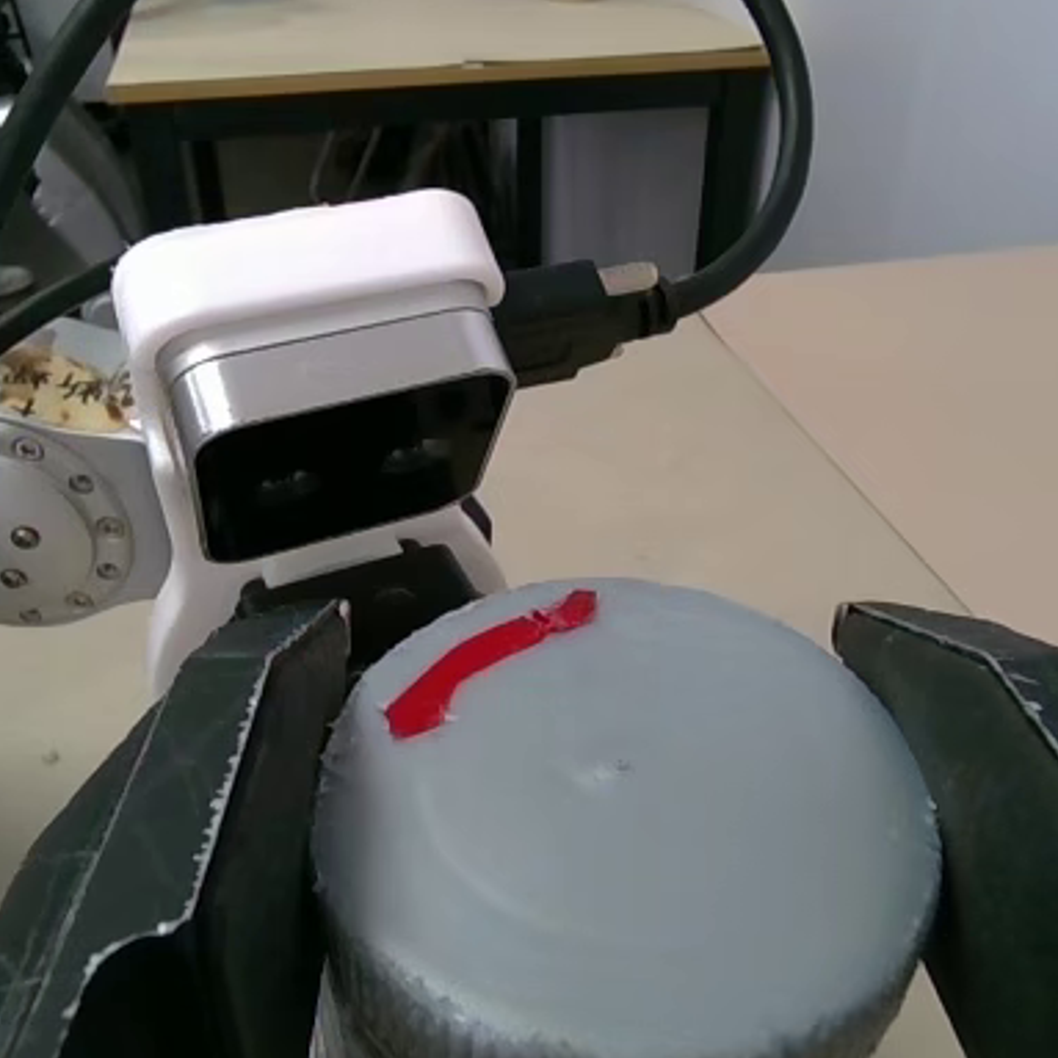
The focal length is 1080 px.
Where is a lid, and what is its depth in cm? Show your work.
Position in the image: (628, 832)
Edges: (319, 796), (931, 918)
Apparent size = sqrt((931 - 319)^2 + (918 - 796)^2) = 624 px
Actual size ≈ 4.5 cm
Distance from the camera = focal length * actual size / apparent size = 1080 * 4.5 / 624 = 7.8 cm
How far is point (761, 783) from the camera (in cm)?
8.0
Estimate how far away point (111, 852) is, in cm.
6.2
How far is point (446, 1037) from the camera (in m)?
0.07
